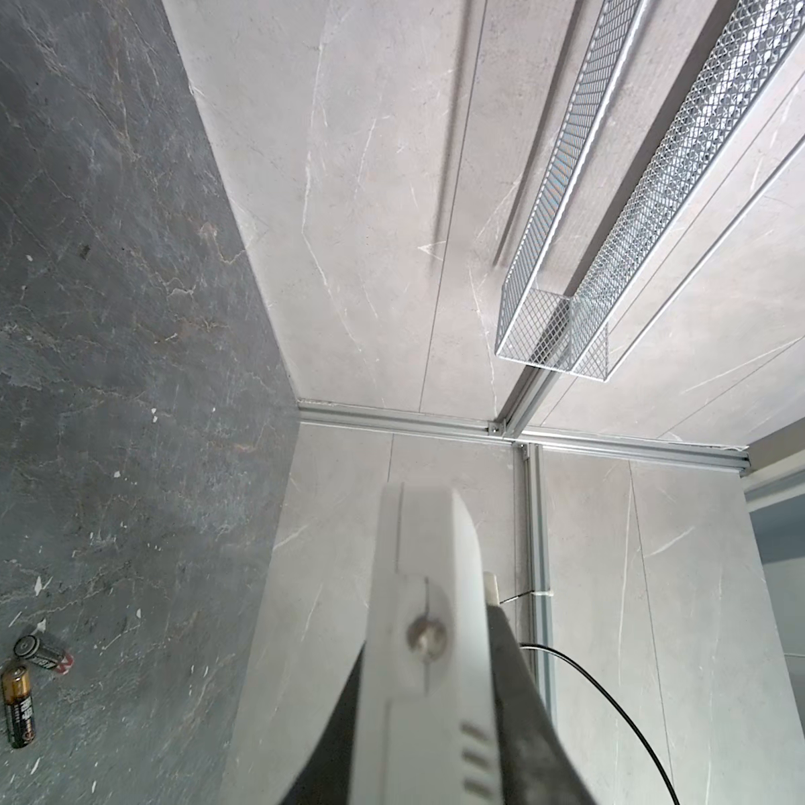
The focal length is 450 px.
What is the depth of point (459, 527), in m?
0.075
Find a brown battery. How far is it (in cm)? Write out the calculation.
Position in the image: (18, 706)
Edges: (13, 665), (22, 746)
Span in the image = √((22 - 13)² + (746 - 665)²) = 81 px
Physical span ≈ 4.5 cm
Depth = focal length × physical span / span in the image = 450 × 4.5 / 81 = 25.0 cm
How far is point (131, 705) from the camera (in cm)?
36.5
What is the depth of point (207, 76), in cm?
37.5
